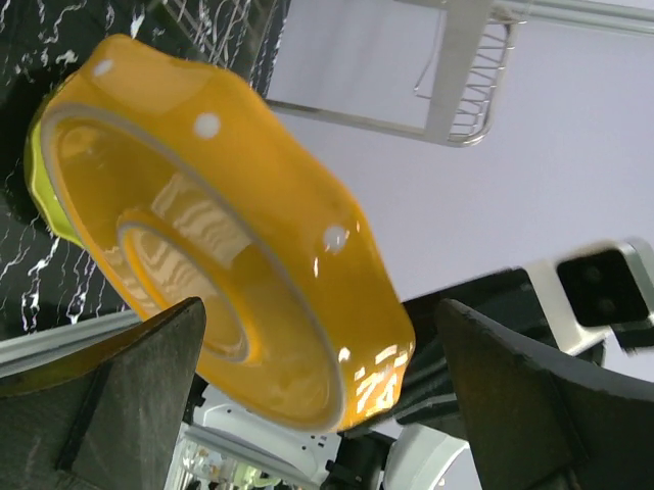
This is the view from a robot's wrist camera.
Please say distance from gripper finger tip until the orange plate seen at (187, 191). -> ~6.2 cm
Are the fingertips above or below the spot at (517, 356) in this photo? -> above
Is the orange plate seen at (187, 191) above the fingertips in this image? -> yes
